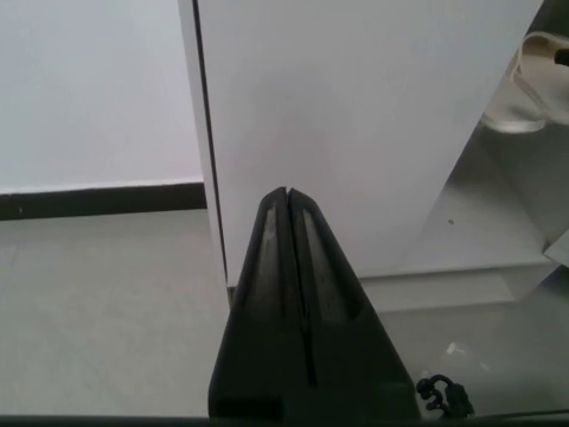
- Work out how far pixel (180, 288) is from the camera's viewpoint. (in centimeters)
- Approx. 70.0 centimeters.
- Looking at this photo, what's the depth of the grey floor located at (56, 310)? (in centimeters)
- Approx. 65.5 centimeters.
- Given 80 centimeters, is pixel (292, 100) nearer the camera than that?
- Yes.
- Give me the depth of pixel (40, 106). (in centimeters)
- Approx. 59.3 centimeters.
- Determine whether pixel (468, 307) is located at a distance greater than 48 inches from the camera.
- No.
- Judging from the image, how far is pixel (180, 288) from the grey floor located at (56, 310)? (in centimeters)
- Approx. 22.3 centimeters.
